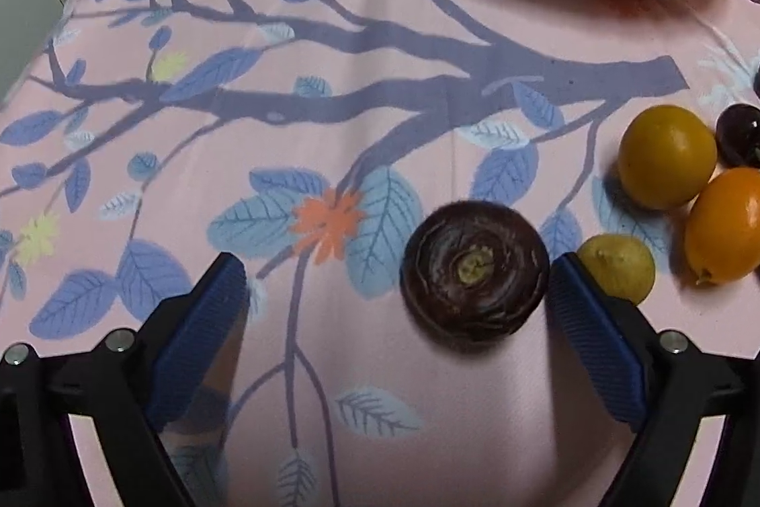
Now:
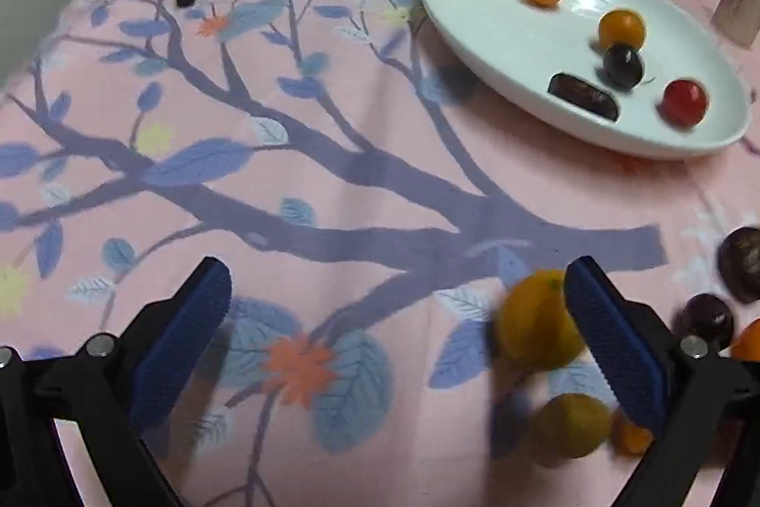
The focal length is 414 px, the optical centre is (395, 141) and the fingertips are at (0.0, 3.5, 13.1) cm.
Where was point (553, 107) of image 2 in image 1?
out of view
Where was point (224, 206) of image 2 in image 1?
[241, 98]
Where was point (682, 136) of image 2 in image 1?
out of view
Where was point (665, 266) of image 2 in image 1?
[687, 90]
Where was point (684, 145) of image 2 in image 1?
out of view
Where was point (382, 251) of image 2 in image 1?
[395, 97]
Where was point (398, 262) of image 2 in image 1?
[413, 105]
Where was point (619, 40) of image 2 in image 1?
out of view
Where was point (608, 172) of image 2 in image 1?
[609, 17]
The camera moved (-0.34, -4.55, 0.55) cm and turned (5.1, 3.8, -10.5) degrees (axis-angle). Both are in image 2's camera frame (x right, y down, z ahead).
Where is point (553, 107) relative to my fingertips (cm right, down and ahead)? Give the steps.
Match in image 1: out of view, so can't triangulate
Estimated depth ≈ 18.1 cm
Right of the camera ≈ 7.3 cm
Down from the camera ≈ -1.5 cm
Offset = (right, down, depth) - fingertips = (7.3, -1.5, 18.1) - (0.0, 3.5, 13.1) = (7.3, -5.0, 5.0) cm
Between the fingers? no
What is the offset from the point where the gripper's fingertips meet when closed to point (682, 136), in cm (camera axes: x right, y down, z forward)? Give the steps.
Match in image 1: out of view, so can't triangulate
Estimated depth ≈ 21.6 cm
Right of the camera ≈ 18.1 cm
Down from the camera ≈ -0.3 cm
Offset = (right, down, depth) - fingertips = (18.1, -0.3, 21.6) - (0.0, 3.5, 13.1) = (18.1, -3.8, 8.5) cm
Between the fingers? no
